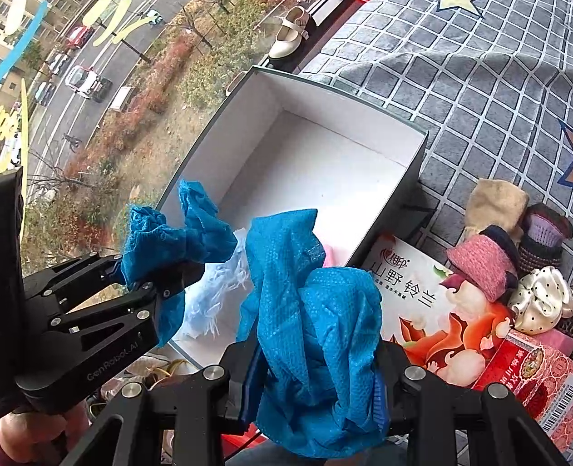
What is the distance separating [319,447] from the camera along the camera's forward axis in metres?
0.08

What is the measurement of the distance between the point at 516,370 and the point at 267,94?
0.37 m

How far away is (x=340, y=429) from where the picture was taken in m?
0.08

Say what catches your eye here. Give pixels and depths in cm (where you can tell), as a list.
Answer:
- red carton (548, 383)
- grey checked tablecloth (494, 73): 25.2 cm
- printed flat pack (426, 314): 20.3 cm

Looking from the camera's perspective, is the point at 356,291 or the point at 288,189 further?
the point at 288,189

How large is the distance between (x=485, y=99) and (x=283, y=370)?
381 millimetres

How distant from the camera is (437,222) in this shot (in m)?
0.27

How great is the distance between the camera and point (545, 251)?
0.18 m

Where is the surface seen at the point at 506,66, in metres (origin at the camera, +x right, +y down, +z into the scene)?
(0.285, -0.233, 0.238)

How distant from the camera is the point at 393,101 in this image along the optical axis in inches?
12.15

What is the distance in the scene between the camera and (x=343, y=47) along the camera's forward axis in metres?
0.34

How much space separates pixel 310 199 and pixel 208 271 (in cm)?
14.0

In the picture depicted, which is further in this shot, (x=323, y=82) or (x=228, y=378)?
(x=323, y=82)

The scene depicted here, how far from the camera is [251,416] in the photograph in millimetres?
67

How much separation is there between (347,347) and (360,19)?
474 mm

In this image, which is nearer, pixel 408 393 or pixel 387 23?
pixel 408 393

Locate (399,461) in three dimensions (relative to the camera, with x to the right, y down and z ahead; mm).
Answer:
(171, 364, 308)

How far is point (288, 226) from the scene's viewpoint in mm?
108
